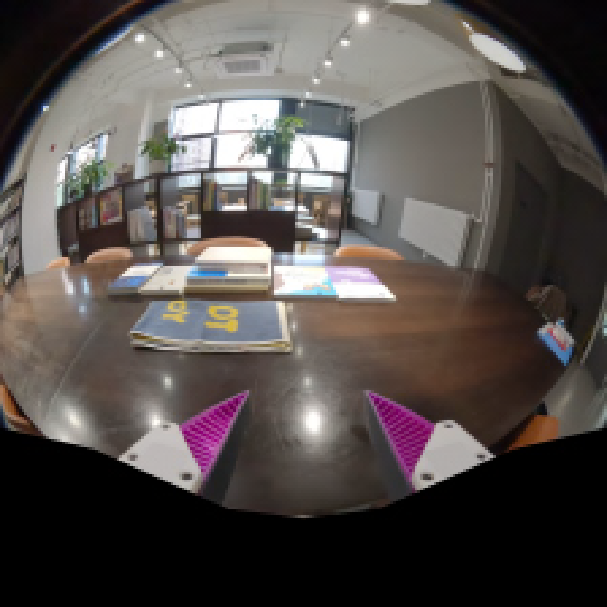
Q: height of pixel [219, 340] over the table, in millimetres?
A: Relative to the table, the height of pixel [219, 340] is 19 millimeters.
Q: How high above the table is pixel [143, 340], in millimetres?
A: Pixel [143, 340] is 15 millimeters above the table.
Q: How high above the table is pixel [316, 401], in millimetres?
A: Measured up from the table, pixel [316, 401] is at 0 millimeters.
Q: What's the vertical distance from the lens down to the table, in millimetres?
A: The camera is 320 millimeters above the table.
